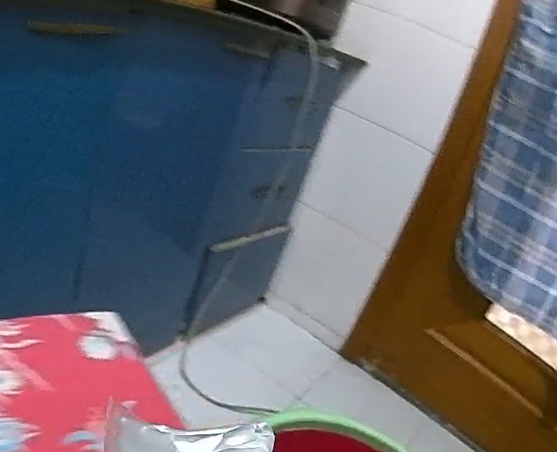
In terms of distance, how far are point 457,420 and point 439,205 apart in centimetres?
59.2

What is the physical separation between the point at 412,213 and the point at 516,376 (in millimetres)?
506

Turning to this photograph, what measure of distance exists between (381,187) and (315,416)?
1048 mm

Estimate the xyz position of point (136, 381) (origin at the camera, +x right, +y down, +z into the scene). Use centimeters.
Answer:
(-9.4, 10.3, 32.7)

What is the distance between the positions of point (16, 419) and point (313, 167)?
1242 millimetres

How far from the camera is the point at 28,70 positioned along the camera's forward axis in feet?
1.863

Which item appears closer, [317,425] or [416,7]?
[317,425]

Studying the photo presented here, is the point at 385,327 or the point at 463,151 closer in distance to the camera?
the point at 463,151

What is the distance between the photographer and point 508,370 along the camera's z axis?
126.4 cm

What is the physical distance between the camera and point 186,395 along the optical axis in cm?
110.7

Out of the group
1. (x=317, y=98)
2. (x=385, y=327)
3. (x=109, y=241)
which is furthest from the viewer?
(x=385, y=327)

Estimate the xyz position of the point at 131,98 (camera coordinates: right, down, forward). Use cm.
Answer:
(-20.7, -19.9, 74.4)

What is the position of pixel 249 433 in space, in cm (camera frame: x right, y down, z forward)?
(-0.5, 4.3, 10.2)

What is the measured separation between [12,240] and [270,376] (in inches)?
31.72

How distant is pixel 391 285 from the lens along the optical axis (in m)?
1.381

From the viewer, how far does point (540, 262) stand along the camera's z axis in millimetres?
1167

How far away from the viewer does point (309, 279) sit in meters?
1.508

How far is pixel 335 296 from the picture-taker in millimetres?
1484

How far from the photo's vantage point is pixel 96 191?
30.35 inches

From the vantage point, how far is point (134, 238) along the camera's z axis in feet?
2.980

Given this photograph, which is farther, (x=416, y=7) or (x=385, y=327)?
(x=385, y=327)

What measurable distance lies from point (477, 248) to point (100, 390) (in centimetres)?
109.7

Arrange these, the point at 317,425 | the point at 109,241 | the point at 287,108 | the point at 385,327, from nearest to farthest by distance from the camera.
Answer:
the point at 317,425 < the point at 109,241 < the point at 287,108 < the point at 385,327
